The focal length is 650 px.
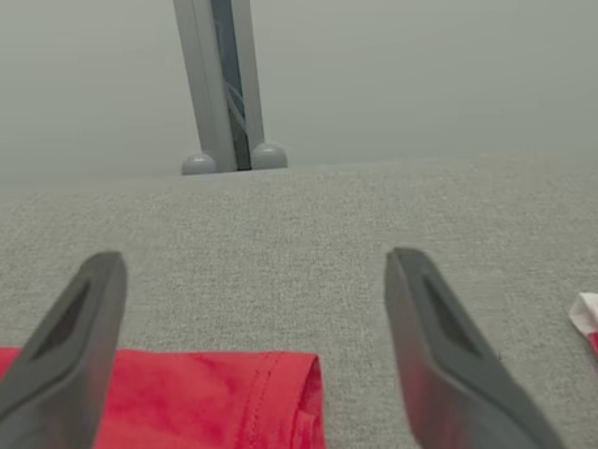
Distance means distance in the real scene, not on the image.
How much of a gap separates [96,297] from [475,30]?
2.002 ft

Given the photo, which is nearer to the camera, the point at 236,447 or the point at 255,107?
the point at 236,447

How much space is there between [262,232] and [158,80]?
0.375 m

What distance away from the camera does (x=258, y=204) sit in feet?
1.184

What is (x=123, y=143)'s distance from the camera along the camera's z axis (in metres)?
0.687

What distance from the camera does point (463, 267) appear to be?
0.295 metres

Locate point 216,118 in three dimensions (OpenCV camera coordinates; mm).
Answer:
(-88, -114, 683)

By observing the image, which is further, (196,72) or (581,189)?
(196,72)

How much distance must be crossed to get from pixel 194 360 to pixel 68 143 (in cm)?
51.6

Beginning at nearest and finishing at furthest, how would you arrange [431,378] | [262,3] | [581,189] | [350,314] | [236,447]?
[431,378] < [236,447] < [350,314] < [581,189] < [262,3]

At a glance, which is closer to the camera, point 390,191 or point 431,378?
point 431,378

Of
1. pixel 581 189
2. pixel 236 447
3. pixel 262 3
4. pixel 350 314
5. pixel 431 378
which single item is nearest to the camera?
pixel 431 378

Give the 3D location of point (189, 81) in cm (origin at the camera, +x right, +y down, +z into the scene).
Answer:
(-11.4, -14.8, 65.6)

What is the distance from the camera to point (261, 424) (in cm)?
20.2

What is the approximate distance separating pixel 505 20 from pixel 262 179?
36.6 cm

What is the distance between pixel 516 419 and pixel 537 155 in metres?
0.347

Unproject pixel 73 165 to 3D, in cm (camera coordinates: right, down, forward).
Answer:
(-25.0, -6.6, 69.6)

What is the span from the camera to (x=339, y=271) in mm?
296

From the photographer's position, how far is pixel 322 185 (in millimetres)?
377

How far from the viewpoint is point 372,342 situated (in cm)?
25.4

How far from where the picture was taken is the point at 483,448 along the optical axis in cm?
7.4

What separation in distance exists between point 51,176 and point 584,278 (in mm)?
582

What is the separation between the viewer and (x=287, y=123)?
689 mm
